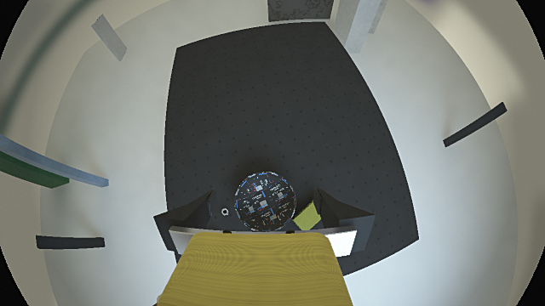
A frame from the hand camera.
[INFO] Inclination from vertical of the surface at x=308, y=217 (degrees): 90
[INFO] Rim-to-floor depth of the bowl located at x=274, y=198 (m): 0.057
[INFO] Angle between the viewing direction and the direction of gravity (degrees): 18
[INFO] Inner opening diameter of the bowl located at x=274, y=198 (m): 0.158
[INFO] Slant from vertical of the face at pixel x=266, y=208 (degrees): 90
